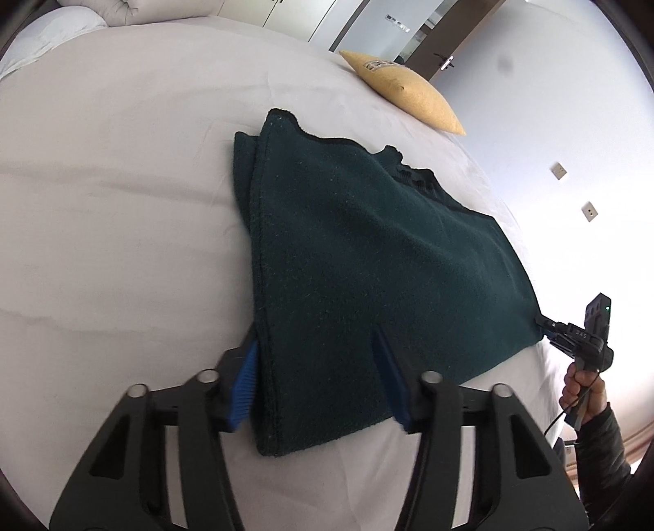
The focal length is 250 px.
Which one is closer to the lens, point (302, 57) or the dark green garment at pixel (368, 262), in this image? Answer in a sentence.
Between point (302, 57) and the dark green garment at pixel (368, 262), the one more in the foreground is the dark green garment at pixel (368, 262).

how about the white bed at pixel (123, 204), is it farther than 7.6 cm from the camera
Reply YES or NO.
YES

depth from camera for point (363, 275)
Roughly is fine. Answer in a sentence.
Point (363, 275) lies at roughly 17 cm from the camera.

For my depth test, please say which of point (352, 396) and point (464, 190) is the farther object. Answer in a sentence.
Checking point (352, 396) against point (464, 190), the farther from the camera turns out to be point (464, 190).

